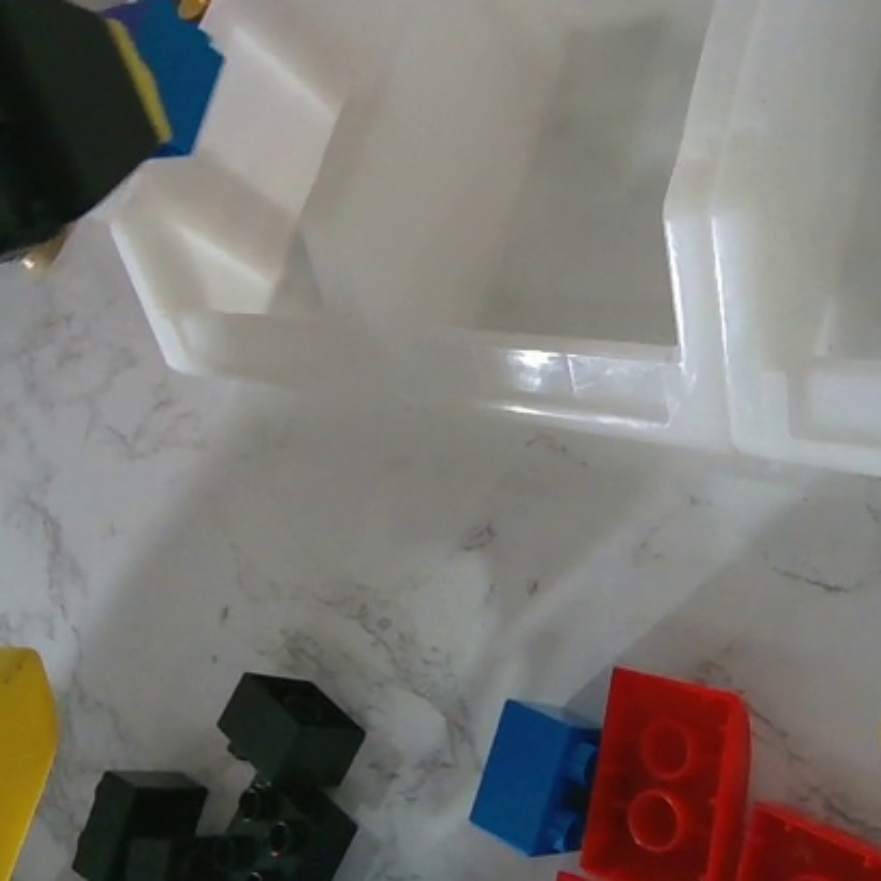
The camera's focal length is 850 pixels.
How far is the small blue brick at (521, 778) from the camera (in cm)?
21.0
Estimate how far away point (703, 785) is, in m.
0.195
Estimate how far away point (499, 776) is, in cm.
21.0
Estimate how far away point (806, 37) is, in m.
0.197
